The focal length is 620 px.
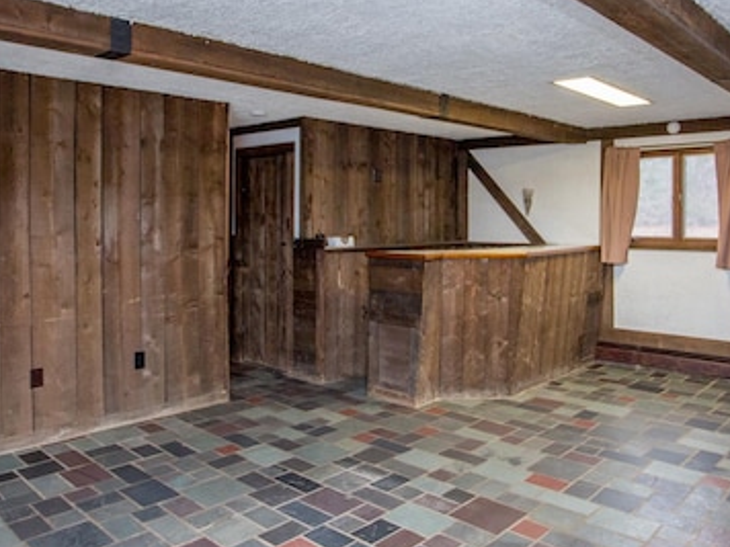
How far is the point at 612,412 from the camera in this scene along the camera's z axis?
4.76m

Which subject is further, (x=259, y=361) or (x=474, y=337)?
(x=259, y=361)

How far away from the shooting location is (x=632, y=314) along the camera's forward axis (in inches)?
251

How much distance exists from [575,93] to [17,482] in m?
4.38

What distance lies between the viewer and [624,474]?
11.9ft

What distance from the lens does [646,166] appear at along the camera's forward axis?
619 cm

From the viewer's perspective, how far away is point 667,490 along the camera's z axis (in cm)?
342

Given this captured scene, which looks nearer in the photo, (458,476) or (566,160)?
(458,476)

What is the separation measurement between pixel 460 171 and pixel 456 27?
15.5ft

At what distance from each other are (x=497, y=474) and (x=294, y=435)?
140 cm

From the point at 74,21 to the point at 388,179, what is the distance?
13.9 ft

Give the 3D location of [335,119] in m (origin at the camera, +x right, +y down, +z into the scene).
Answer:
(-0.28, -1.49, 5.93)

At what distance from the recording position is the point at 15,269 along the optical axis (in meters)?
4.04

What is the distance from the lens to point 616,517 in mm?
3129

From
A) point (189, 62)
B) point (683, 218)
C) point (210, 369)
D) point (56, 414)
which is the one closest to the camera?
point (189, 62)

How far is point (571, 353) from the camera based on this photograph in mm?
6055

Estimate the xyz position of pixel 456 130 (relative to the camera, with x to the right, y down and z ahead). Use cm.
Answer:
(99, -155, 657)

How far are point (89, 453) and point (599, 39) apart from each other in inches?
152

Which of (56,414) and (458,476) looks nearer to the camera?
(458,476)

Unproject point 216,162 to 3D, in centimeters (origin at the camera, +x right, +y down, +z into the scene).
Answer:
(-118, -89, 498)

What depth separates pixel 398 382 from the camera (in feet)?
16.6

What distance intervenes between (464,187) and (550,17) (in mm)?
4907

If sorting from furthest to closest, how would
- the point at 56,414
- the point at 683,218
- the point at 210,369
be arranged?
the point at 683,218 → the point at 210,369 → the point at 56,414
